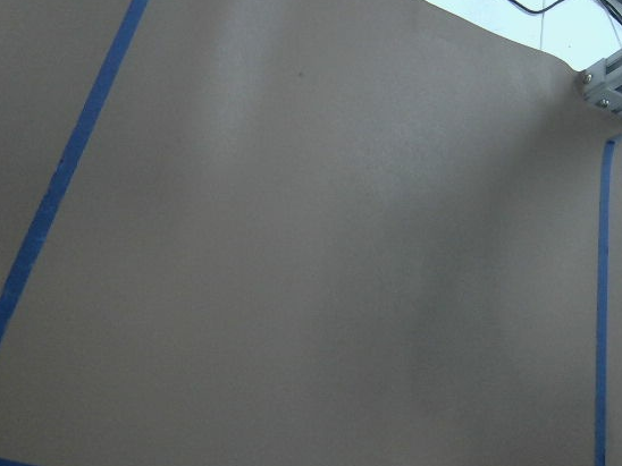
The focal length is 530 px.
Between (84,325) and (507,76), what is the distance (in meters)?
0.381

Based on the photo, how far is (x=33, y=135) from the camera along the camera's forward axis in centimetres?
30.6

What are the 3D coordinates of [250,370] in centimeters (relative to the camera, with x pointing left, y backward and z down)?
(3.6, -31.3, 8.1)

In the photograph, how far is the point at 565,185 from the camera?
0.440 m

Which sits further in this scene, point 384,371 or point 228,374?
point 384,371

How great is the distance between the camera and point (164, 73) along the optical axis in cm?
34.5

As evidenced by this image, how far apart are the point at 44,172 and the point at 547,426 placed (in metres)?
0.366

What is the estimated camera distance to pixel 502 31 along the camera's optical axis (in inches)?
24.44

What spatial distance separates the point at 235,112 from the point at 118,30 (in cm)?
9.2

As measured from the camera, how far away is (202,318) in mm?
312

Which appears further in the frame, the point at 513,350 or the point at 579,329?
the point at 579,329

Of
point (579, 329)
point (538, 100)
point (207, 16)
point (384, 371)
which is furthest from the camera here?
point (538, 100)

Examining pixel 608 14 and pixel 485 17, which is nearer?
pixel 485 17

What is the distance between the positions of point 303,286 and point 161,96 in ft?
0.503

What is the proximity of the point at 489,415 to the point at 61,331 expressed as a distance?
0.273 metres

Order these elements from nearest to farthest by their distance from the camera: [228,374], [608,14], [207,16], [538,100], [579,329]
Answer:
[228,374]
[207,16]
[579,329]
[538,100]
[608,14]

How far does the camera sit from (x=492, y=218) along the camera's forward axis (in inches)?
15.95

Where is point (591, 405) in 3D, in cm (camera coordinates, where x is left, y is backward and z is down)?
(-20.4, -38.8, 12.5)

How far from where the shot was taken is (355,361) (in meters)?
0.337

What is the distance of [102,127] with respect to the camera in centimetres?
32.1

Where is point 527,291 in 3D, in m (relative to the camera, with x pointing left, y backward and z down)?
(-0.161, -0.397, 0.044)

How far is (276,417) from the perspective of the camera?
12.24 inches

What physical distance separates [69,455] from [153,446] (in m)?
0.042
